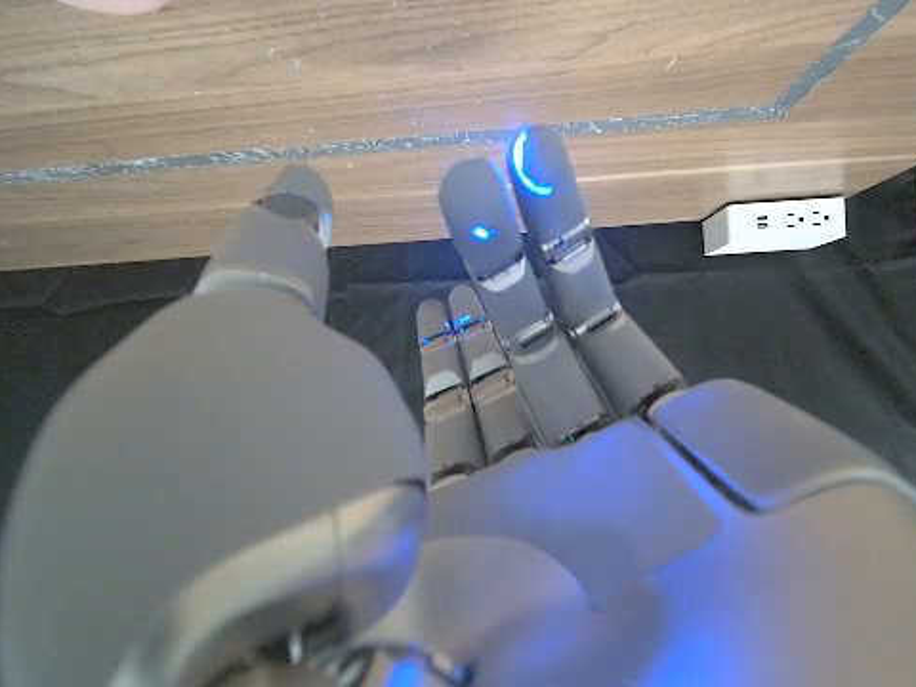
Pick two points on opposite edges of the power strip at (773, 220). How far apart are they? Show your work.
True size ≈ 5.5 cm
Edge pixels: (772, 203), (775, 250)
Size in the image = √((775 − 772)² + (250 − 203)²) = 47 px
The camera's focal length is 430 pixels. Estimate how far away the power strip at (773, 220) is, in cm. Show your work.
Distance from the camera = focal length × true size ÷ size in the image = 430 × 5.5 ÷ 47 = 50.3 cm
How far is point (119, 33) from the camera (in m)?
0.202
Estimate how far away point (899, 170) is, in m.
0.437
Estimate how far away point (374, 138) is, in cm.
31.0
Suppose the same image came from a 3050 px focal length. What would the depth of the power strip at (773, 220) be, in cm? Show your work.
Distance from the camera = focal length × true size ÷ size in the image = 3050 × 5.5 ÷ 47 = 356.9 cm
